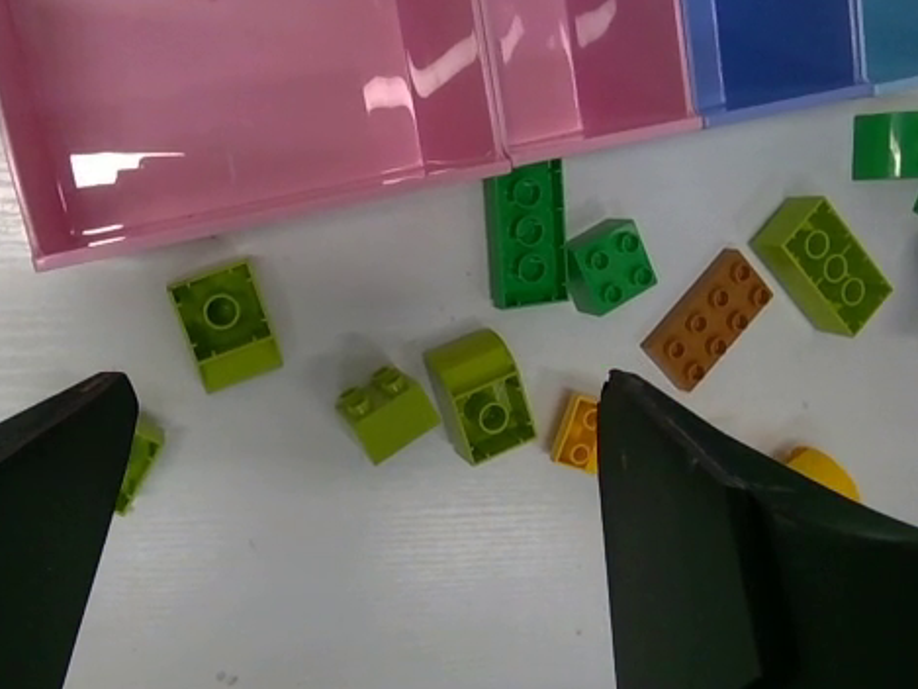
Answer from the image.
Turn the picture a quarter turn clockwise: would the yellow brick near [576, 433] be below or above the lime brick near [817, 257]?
Above.
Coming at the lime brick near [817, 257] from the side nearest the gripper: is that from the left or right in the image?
Left.
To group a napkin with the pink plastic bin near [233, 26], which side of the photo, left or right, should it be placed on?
Left.
